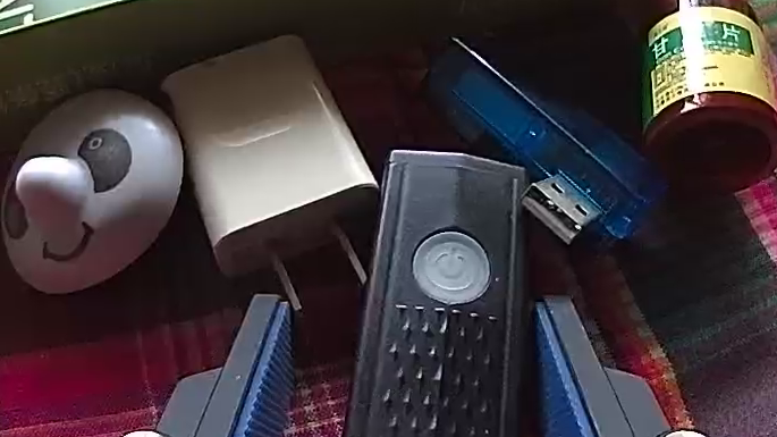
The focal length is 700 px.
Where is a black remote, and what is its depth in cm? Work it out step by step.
Location: (440, 337)
Endpoints: (361, 327), (532, 355)
Span in pixels = √((532 - 361)² + (355 - 327)²) = 173 px
True span ≈ 2.7 cm
Depth = focal length · true span / span in pixels = 700 · 2.7 / 173 = 10.9 cm
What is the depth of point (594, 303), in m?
0.134
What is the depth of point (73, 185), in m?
0.116
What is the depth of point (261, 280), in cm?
13.4
